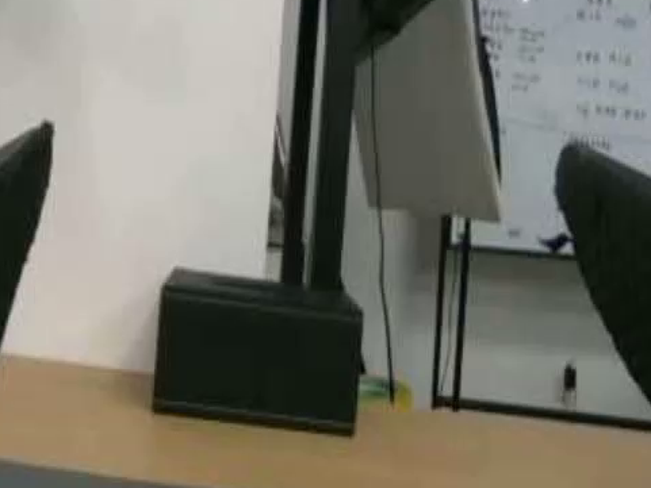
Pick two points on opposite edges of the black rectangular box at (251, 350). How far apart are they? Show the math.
Real size ≈ 19.7 cm
Opposite edges: (159, 339), (359, 363)
Apparent size = sqrt((359 - 159)^2 + (363 - 339)^2) = 201 px
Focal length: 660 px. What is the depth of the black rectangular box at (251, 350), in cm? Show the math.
Distance = focal length * real size / apparent size = 660 * 19.7 / 201 = 64.7 cm
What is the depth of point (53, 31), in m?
0.781
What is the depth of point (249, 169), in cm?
77.6
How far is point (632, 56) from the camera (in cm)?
279.3
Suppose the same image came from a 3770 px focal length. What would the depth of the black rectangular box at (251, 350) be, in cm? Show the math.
Distance = focal length * real size / apparent size = 3770 * 19.7 / 201 = 369.5 cm
